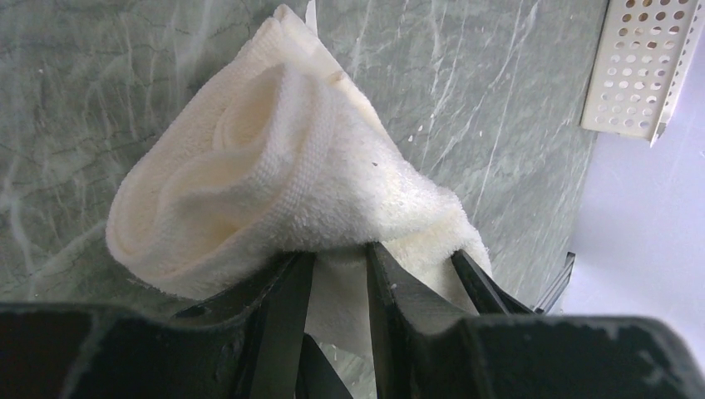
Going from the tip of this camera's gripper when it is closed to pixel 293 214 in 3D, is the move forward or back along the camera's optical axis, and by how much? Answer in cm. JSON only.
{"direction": "back", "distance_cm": 4.0}

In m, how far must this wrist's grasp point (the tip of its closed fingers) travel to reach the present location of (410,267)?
0.03

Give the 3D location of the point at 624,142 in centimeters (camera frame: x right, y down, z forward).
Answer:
(47.6, -10.3, 61.8)

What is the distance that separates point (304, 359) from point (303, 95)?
0.418ft

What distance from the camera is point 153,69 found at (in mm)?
109

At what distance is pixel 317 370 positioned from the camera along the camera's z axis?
180 mm

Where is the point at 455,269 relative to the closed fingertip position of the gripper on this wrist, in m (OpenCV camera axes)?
(0.052, 0.013, 0.010)

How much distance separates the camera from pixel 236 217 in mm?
107

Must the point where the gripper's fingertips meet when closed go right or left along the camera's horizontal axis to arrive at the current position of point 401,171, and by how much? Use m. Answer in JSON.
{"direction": "right", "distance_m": 0.024}

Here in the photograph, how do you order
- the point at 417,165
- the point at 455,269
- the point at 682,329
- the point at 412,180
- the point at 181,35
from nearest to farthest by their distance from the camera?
the point at 181,35 → the point at 412,180 → the point at 455,269 → the point at 417,165 → the point at 682,329

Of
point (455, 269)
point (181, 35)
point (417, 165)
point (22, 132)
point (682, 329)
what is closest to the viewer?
point (22, 132)

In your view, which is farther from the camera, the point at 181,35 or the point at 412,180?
the point at 412,180

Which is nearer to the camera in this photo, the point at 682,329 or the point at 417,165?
the point at 417,165

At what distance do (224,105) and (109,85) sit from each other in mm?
32

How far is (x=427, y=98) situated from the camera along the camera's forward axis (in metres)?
0.22

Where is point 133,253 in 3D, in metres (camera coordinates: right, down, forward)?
(-0.066, 0.016, 0.107)

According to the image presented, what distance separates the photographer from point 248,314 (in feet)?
0.23

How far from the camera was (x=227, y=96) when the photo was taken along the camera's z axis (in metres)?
0.12

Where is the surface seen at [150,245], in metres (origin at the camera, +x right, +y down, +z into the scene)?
(-0.060, 0.013, 0.106)

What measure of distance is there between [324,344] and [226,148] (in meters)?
0.15

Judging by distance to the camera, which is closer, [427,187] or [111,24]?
[111,24]

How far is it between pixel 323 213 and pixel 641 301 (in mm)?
817

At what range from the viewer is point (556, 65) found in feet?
1.18

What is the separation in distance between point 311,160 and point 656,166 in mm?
720

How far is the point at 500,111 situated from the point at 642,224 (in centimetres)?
53.9

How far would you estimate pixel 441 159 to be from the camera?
9.75 inches

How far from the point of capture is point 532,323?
3.3cm
